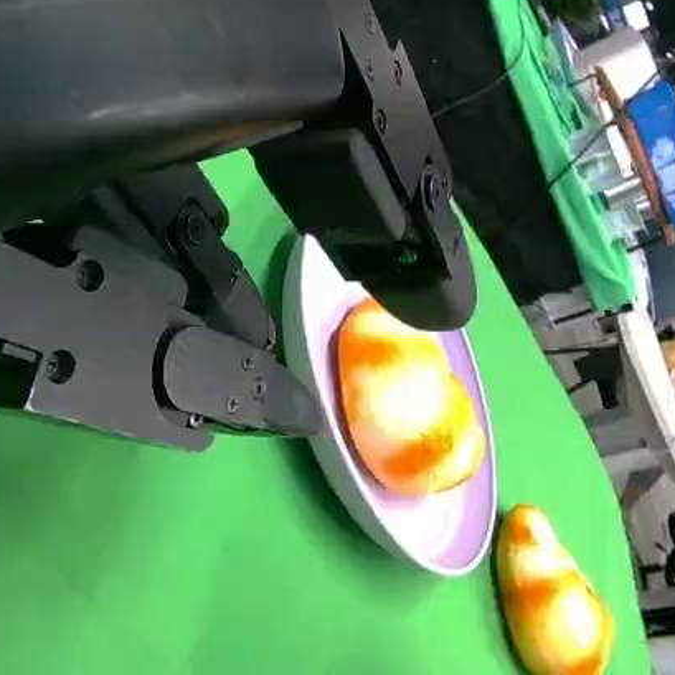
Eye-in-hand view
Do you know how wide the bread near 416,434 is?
5.6 cm
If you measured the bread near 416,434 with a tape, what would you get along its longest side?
9.5 cm
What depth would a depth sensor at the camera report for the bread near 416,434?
28.1 cm
